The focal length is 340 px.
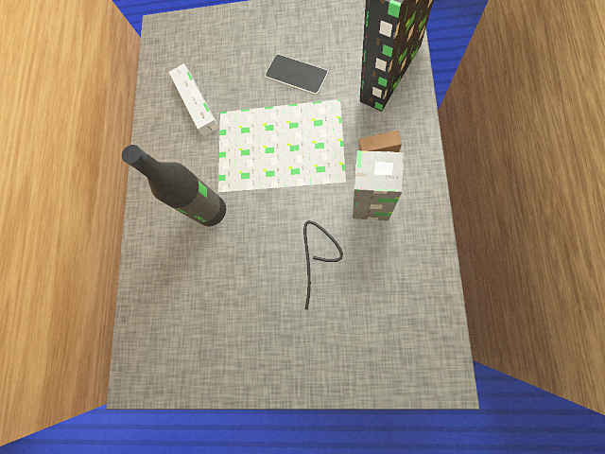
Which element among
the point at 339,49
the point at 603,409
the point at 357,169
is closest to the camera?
the point at 357,169

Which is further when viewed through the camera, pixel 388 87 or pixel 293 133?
pixel 293 133

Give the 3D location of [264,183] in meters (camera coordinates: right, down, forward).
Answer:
(-0.089, -0.099, 0.790)

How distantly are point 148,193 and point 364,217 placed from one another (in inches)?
20.24

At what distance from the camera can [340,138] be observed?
2.596ft

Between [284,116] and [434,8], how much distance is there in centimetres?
130.9

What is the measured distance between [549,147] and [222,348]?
2.654 feet

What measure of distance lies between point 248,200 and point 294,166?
131mm

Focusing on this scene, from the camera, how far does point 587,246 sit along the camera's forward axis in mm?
627

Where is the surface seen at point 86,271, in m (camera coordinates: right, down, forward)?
(-0.485, 0.101, 0.767)

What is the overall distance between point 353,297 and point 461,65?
96.0cm

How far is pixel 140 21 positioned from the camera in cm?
184.7

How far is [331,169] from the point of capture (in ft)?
2.548

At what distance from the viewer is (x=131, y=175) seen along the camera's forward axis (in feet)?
2.755

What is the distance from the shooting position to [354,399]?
0.663m

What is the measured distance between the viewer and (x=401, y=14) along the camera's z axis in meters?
0.543

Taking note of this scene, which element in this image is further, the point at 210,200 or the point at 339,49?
the point at 339,49

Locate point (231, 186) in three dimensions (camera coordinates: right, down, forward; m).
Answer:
(-0.167, -0.094, 0.799)

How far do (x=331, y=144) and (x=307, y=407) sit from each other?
561mm

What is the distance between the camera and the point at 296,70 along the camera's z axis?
2.753 feet

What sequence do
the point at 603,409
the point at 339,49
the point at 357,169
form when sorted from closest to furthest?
1. the point at 357,169
2. the point at 603,409
3. the point at 339,49

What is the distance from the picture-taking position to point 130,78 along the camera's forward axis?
0.981 meters
